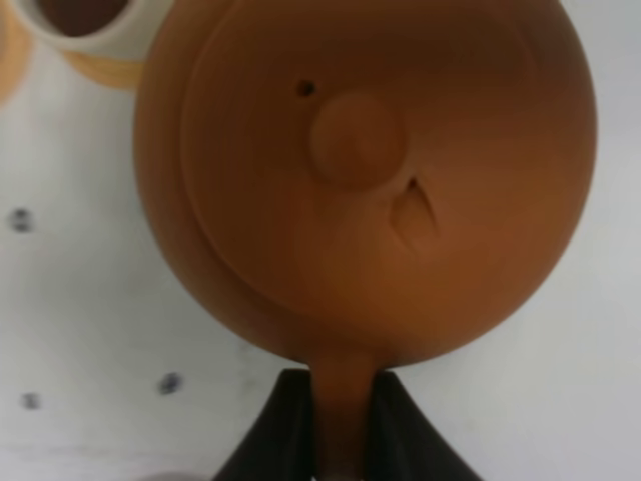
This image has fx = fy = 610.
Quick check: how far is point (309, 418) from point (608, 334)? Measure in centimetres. 12.8 centimetres.
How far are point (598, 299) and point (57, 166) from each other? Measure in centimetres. 19.8 centimetres.
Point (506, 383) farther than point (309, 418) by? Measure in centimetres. 10.0 centimetres.
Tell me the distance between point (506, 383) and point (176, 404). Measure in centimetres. 12.4 centimetres.
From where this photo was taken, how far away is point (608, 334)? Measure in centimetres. 19.4 centimetres.
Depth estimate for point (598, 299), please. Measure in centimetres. 19.3 centimetres.
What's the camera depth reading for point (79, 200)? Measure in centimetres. 23.5 centimetres.
